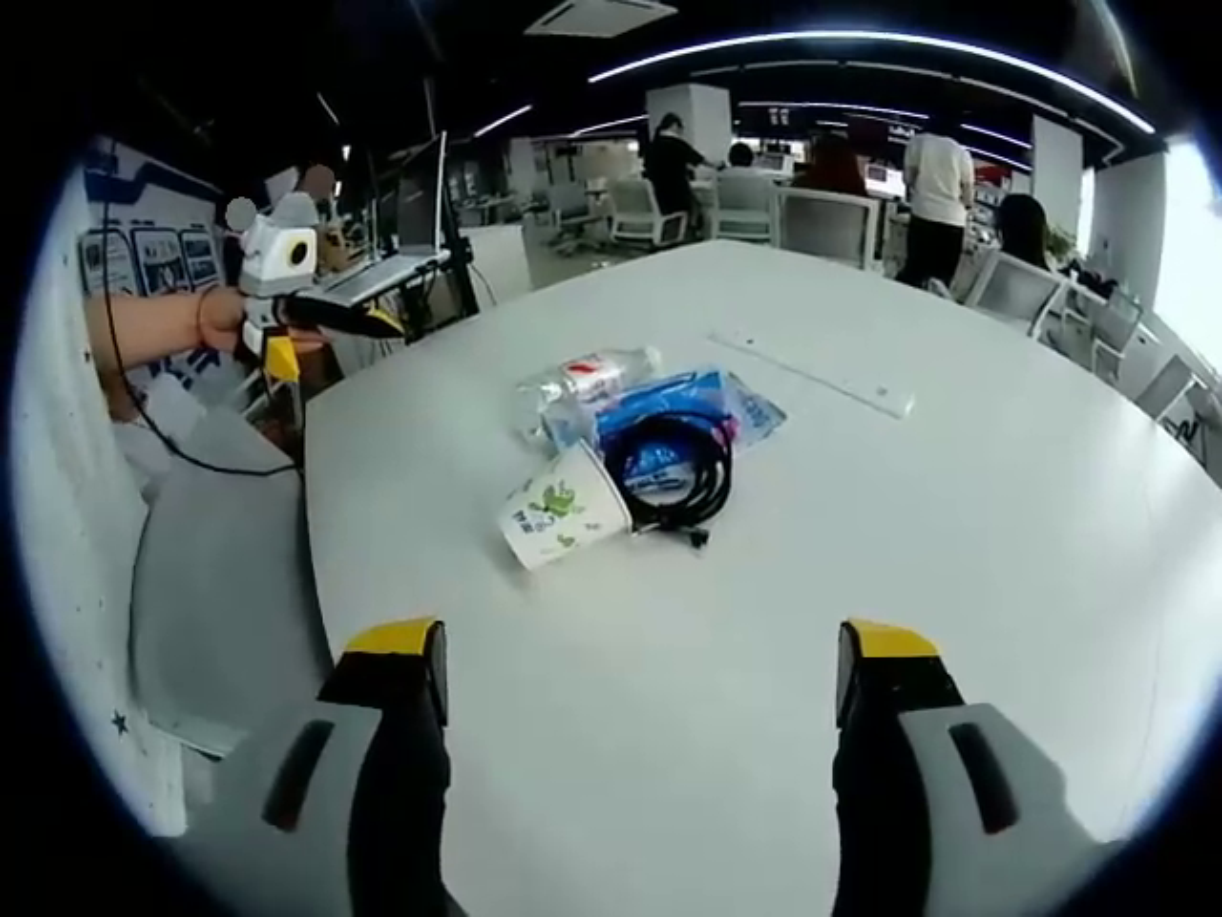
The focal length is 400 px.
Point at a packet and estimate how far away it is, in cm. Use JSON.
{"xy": [713, 407], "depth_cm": 36.6}
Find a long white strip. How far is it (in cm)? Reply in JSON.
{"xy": [810, 375], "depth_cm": 45.9}
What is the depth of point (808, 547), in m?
0.277
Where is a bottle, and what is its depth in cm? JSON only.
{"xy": [583, 377], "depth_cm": 39.9}
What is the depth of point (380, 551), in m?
0.304
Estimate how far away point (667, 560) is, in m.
0.284
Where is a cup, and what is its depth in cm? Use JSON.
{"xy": [562, 512], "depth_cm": 25.9}
